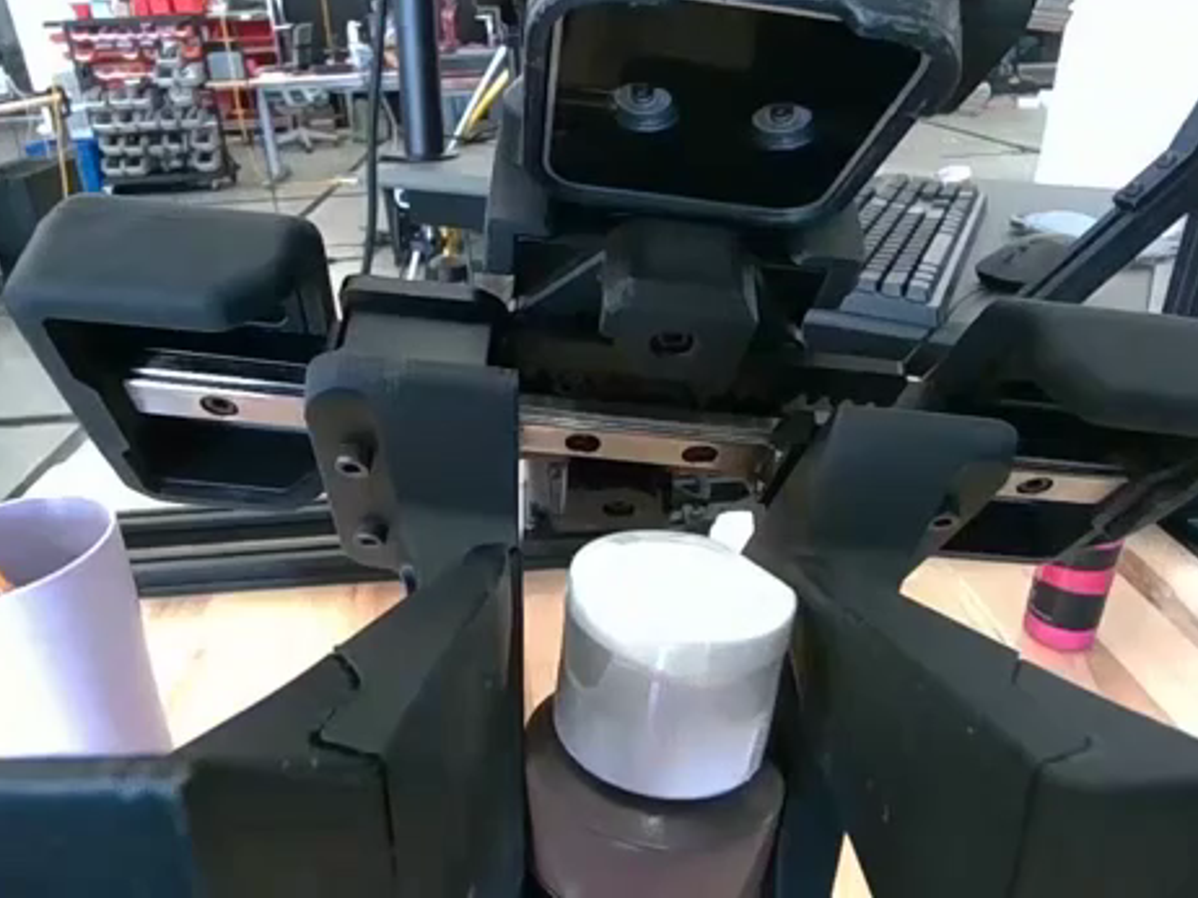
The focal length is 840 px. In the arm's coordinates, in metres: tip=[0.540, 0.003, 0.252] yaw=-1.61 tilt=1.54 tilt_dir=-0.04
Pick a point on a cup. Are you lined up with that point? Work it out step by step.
Cup: at (37, 652)
Going straight down, the gripper lands at: (650, 585)
Gap right in the image ≈ -0.214 m
Gap up in the image ≈ 0.160 m, after correcting for the viewing angle (in raw pixels, the point is below the landing spot)
Image right, in the arm's axes = (cos(yaw), sin(yaw)) = (cos(-1.61), sin(-1.61)) = (-0.039, -0.999)
Image up, in the arm's axes = (-sin(yaw), cos(yaw)) = (0.999, -0.039)
Move = gap right × image right + gap up × image up = -0.214 × (-0.039, -0.999) + 0.160 × (0.999, -0.039) = (0.168, 0.208) m
New position = tip + move = (0.540, 0.003) + (0.168, 0.208) = (0.708, 0.211) m
Length of the move = √(0.168² + 0.208²) = 0.267 m
Lined up (within 0.02 m)? 0.267 ≥ 0.02, so no
